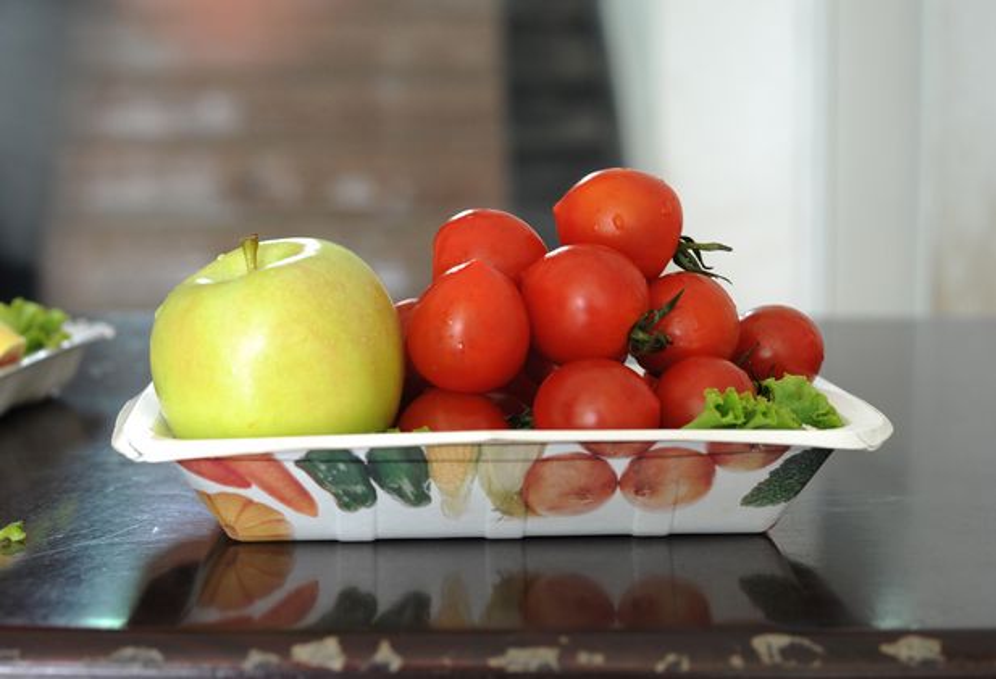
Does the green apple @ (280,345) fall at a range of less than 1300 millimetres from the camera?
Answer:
yes
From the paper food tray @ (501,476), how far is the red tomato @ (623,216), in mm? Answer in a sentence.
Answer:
I get 101 millimetres.
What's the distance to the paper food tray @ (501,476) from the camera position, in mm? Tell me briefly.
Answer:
Depth: 580 millimetres.
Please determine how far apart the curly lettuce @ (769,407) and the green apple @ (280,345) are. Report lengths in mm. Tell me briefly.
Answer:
Best guess: 143 millimetres.
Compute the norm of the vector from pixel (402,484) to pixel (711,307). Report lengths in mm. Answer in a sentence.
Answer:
I'd say 110 millimetres.
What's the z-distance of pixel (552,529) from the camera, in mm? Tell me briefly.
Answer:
599 millimetres, roughly.
